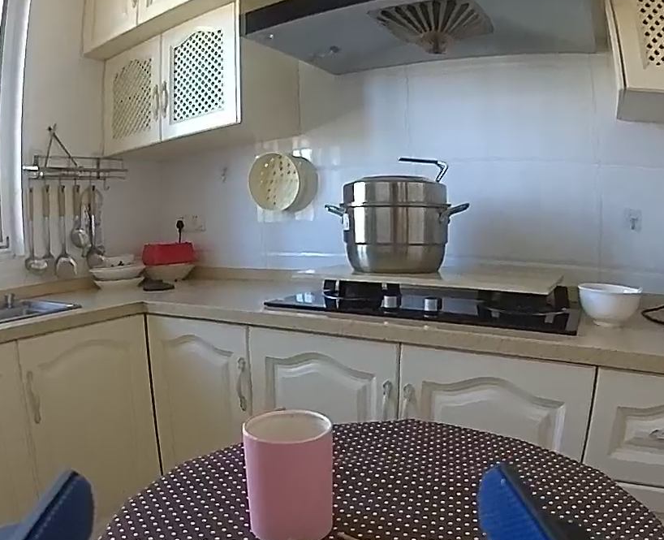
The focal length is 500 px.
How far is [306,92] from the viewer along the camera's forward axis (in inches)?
69.51

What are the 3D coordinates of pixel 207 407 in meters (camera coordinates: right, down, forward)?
(-0.352, 0.386, 1.350)

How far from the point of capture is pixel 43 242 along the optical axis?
1681 millimetres

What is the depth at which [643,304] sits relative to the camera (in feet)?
3.982

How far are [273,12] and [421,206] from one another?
25.27 inches

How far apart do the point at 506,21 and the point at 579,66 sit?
30.7 cm

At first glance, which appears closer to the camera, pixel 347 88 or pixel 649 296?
pixel 649 296

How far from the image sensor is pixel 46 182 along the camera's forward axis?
1.676 metres

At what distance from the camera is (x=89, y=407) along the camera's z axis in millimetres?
1255

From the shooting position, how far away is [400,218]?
1.242 meters

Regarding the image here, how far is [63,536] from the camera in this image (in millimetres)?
83

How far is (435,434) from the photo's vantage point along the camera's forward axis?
0.670 metres

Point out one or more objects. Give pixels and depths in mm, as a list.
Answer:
- steel pot (398, 227): 1247 mm
- pink cup (288, 479): 407 mm
- brown dotted cloth (442, 475): 545 mm
- white bowl (610, 304): 957 mm

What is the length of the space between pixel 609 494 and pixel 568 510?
0.217 feet

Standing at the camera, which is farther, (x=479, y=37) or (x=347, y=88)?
(x=347, y=88)

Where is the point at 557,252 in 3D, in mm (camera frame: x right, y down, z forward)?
(664, -68, 1372)

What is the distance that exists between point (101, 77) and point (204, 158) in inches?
23.26
